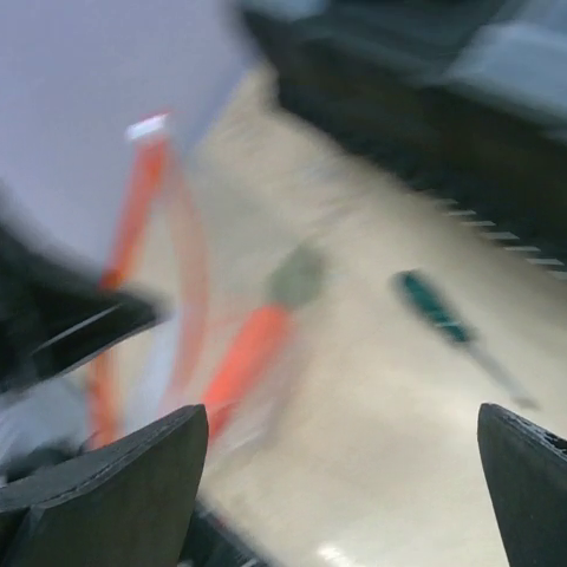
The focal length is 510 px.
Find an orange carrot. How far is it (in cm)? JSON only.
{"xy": [259, 341], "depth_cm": 51.7}
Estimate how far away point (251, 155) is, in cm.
67.5
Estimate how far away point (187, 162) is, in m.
0.733
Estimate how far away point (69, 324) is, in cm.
28.8
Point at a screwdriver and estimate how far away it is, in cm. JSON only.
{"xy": [416, 288], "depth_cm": 45.9}
